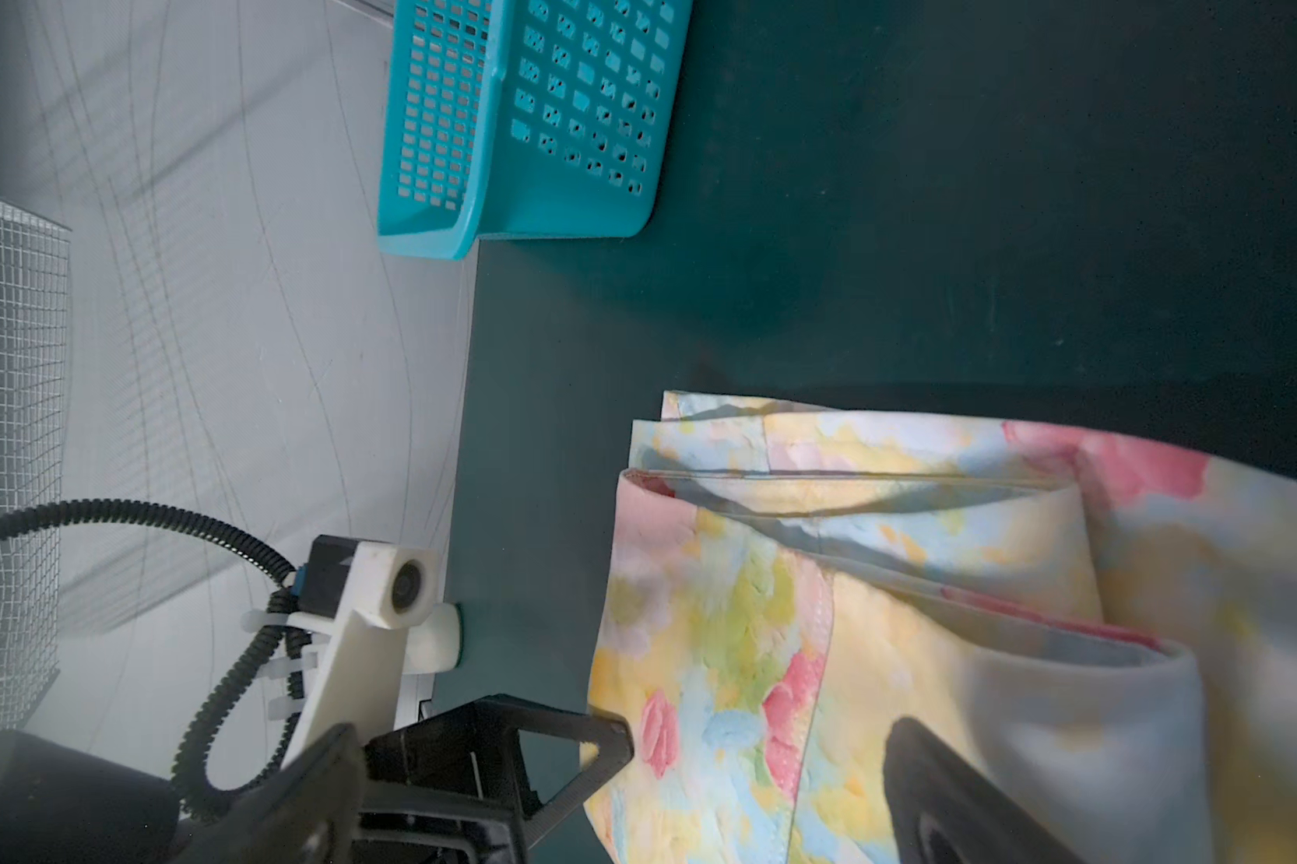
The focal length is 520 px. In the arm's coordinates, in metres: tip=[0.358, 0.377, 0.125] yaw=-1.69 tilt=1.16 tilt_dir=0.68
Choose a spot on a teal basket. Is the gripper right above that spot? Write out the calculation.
Teal basket: pixel (525, 121)
Spot straight below the gripper: (881, 700)
Offset right in the picture ≈ -0.088 m
Offset up in the picture ≈ 0.205 m
Picture right, in the arm's axes = (cos(yaw), sin(yaw)) = (cos(-1.69), sin(-1.69)) = (-0.119, -0.993)
Picture up, in the arm's axes = (-sin(yaw), cos(yaw)) = (0.993, -0.119)
Move = offset right · picture right + offset up · picture up = -0.088 · (-0.119, -0.993) + 0.205 · (0.993, -0.119) = (0.214, 0.063) m
Target = tip + move = (0.358, 0.377) + (0.214, 0.063) = (0.572, 0.440) m
Length of the move = √(0.214² + 0.063²) = 0.223 m
Lined up (within 0.02 m)? 0.223 ≥ 0.02, so no
